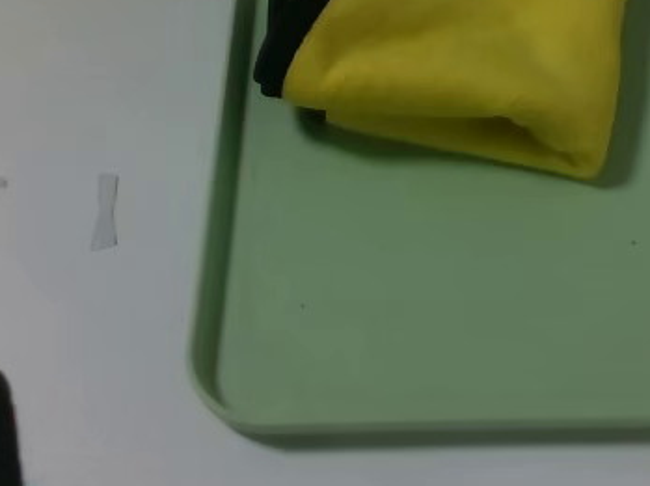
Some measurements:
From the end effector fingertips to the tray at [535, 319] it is 32.4 centimeters.
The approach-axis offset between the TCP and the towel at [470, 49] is 37.5 centimeters.
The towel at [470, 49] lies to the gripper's right.
